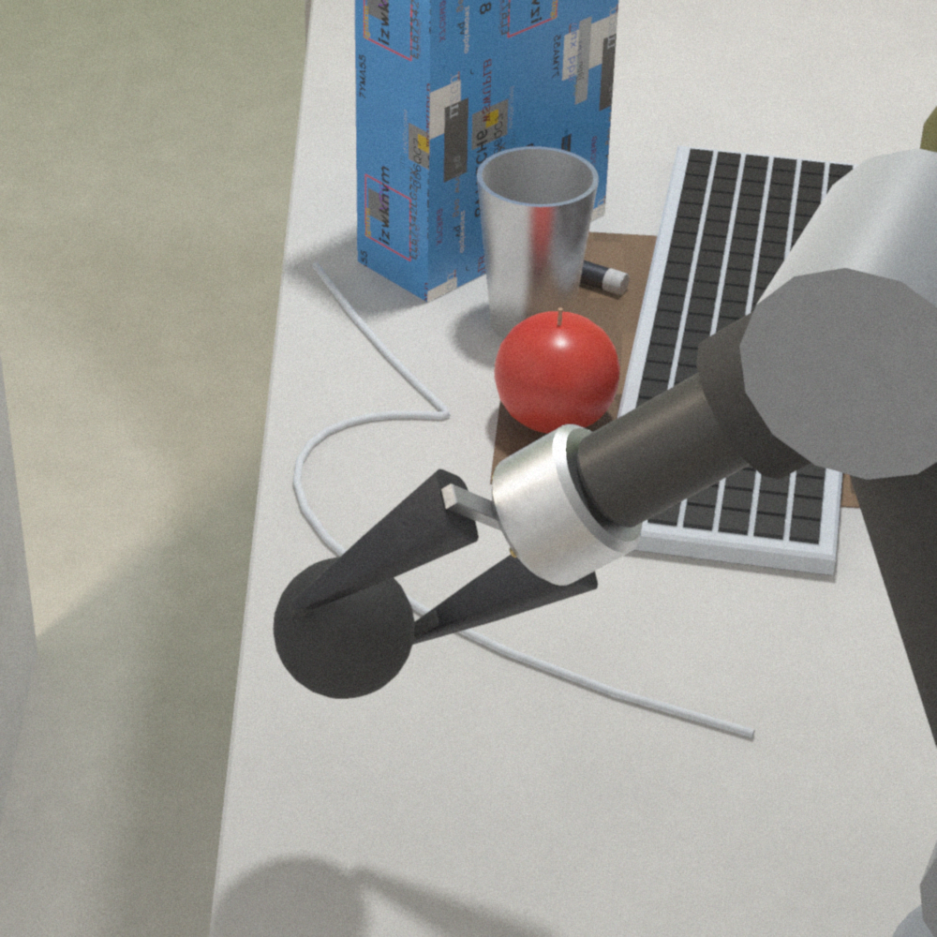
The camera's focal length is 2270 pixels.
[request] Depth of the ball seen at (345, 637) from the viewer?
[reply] approximately 3.2 feet
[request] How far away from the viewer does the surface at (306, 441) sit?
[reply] approximately 4.3 feet
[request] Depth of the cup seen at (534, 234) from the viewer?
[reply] approximately 4.3 feet
